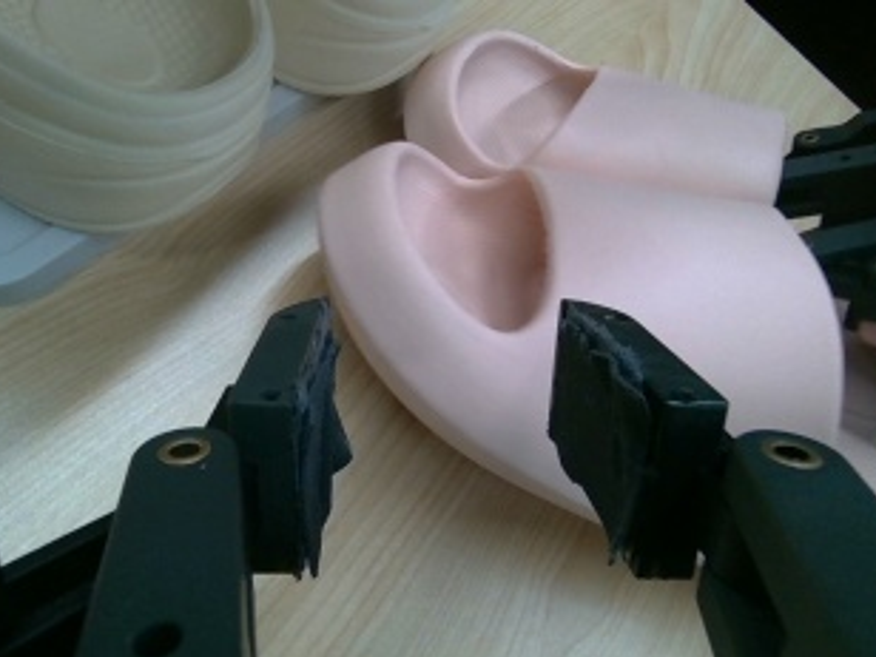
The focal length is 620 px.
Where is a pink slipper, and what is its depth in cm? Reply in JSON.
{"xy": [507, 106], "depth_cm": 25.9}
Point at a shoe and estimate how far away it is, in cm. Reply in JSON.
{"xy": [351, 44], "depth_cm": 21.5}
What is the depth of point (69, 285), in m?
0.187
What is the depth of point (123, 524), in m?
0.062
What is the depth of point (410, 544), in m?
0.194
